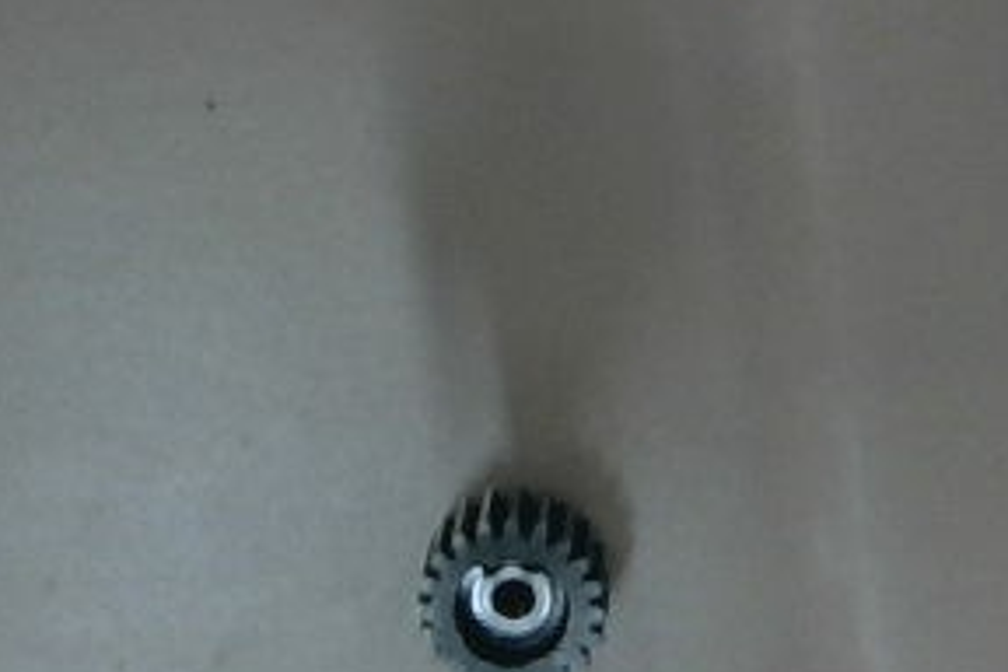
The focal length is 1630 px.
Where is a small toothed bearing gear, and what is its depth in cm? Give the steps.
Position in the image: (512, 593)
Endpoints: (421, 591), (607, 591)
Size in the image = 607 − 421 = 186 px
Actual size ≈ 2.1 cm
Depth = focal length × actual size / size in the image = 1630 × 2.1 / 186 = 18.4 cm
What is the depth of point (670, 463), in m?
0.191
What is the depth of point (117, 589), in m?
0.193
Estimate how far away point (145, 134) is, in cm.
18.4
